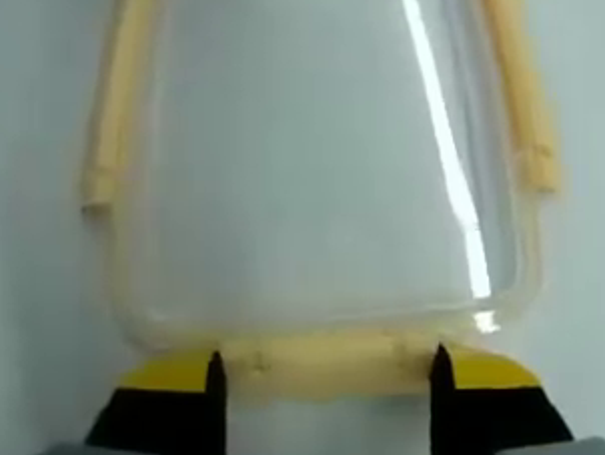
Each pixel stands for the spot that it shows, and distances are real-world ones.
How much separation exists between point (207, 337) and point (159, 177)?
5.7 centimetres

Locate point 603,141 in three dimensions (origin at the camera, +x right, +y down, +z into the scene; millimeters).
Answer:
(120, -31, 134)

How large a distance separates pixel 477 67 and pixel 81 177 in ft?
0.512

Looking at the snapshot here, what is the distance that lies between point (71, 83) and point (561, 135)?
0.198 meters

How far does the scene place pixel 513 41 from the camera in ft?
0.450

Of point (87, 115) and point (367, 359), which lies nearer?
point (367, 359)

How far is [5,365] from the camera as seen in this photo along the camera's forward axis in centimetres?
13.5

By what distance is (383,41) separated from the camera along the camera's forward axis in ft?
0.472

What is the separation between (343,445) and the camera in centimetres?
12.7

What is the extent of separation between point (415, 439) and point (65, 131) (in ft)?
0.563

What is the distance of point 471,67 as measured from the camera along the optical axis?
14.1 centimetres

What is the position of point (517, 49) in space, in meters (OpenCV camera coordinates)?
(0.084, -0.067, 0.137)

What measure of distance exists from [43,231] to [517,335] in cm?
17.7

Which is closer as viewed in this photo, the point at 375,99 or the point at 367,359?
the point at 367,359

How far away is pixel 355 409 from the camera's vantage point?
0.128 m

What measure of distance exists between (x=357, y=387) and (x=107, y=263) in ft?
0.307

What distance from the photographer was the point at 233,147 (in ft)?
0.464

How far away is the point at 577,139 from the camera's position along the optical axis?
135 mm

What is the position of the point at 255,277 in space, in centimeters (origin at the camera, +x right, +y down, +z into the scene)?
(-1.5, 1.6, 13.5)

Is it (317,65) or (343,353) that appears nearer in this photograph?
(343,353)

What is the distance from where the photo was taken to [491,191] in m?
0.135
